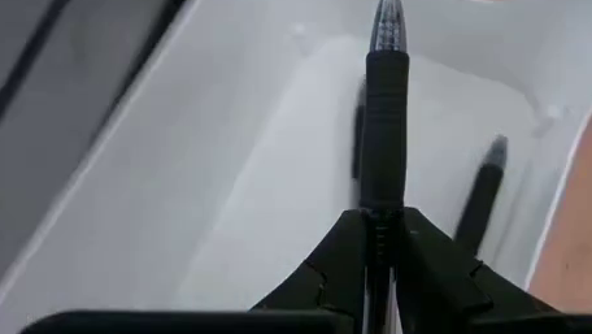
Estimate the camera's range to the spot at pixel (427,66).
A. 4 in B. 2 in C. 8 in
C
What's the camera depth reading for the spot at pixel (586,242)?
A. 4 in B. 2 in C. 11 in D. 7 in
D
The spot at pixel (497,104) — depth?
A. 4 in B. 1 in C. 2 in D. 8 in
D
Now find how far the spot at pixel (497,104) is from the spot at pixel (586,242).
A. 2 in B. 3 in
B
